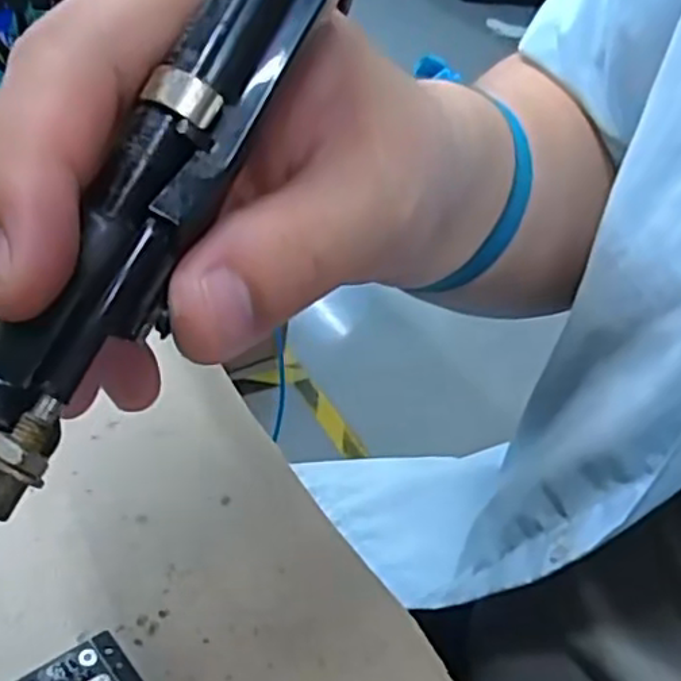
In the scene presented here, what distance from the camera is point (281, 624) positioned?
224 mm

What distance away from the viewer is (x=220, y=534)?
9.71 inches

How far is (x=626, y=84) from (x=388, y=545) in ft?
0.81

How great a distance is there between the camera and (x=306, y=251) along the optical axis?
0.16m

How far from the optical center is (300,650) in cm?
21.9

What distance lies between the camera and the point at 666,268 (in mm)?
264

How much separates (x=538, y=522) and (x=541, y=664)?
0.176 ft

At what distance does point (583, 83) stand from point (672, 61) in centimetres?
8.7

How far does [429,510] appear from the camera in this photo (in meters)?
0.46

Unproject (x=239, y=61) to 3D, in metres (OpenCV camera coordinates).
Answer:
(-0.019, -0.050, 0.153)

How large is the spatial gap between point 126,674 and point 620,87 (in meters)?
0.28

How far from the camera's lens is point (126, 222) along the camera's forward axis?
145mm

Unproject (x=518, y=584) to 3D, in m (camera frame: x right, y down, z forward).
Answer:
(0.064, 0.090, 0.296)

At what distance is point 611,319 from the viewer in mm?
300

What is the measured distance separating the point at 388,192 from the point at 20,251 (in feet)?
0.26

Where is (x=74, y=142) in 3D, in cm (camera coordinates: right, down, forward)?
(-4.5, -3.3, 13.7)

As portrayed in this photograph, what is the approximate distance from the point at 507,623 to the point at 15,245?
0.26 metres

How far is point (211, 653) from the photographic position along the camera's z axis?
0.697 ft
